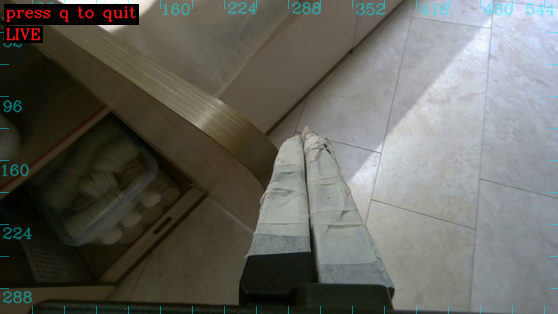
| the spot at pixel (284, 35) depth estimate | 30.7 in |
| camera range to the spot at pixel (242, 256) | 36.6 in |
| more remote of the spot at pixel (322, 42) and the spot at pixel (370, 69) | The spot at pixel (370, 69) |
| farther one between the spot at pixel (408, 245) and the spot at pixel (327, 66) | The spot at pixel (327, 66) |
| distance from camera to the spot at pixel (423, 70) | 46.1 in |
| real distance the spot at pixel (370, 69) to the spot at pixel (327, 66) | 8.5 in |
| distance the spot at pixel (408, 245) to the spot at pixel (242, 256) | 21.3 in |
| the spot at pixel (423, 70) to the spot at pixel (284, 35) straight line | 28.0 in |
